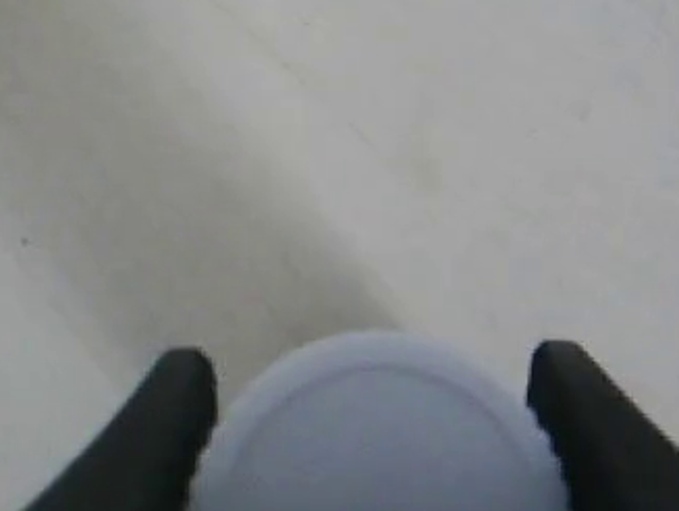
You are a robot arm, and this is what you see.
> i need the depth for pixel (281,320)
Tell me briefly.
Depth: 6.7 inches.
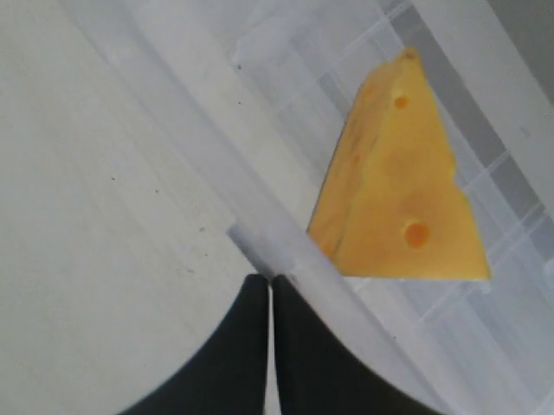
> i need the depth for pixel (58,321)
Tell me briefly.
Depth: 10.0 inches.
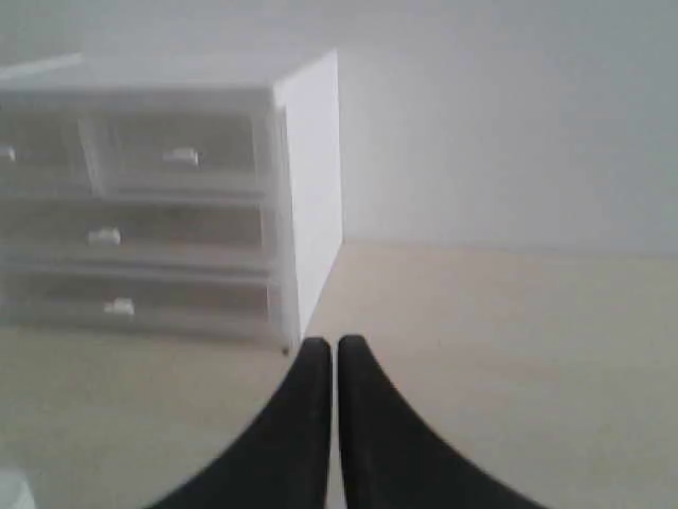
> i need the depth for pixel (321,148)
Tell me briefly.
Depth: 22.0 inches.
